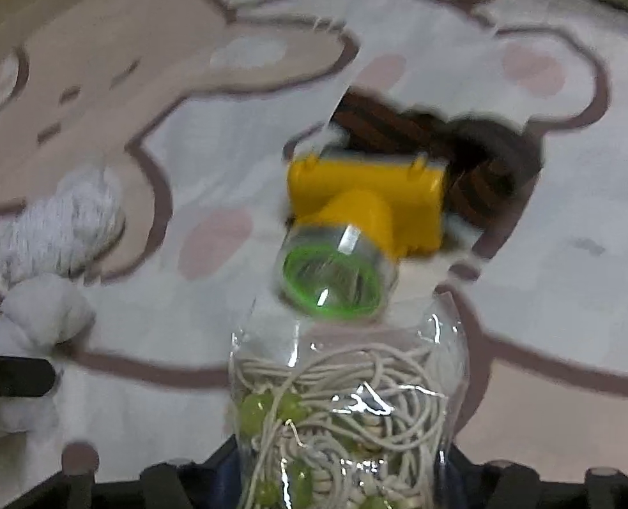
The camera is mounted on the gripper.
- Which is closest to the camera between point 306,249 and point 434,489?
= point 434,489
- Nearer to camera: point 269,211, or point 30,101?
= point 269,211
- Need to know how much deeper point 537,76 is than point 141,437. In cm, please. Leave out the unit.
= 9.1
